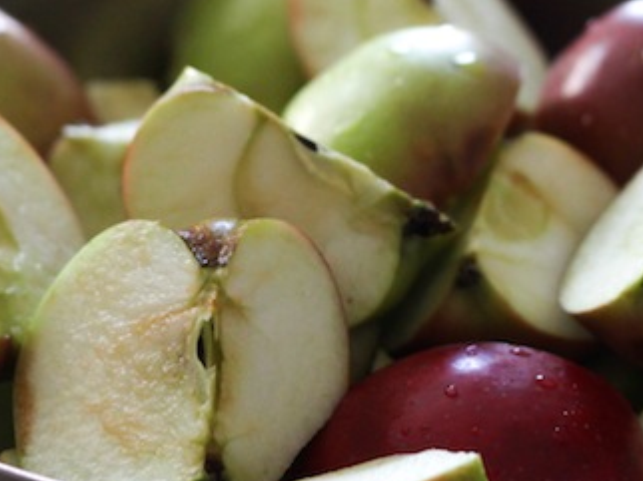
From the lens, the apple slice at pixel (502, 424) is about 519 millimetres away.
Relative to the camera, the green apple slice at pixel (182, 362) sits at a depth of 526 millimetres.
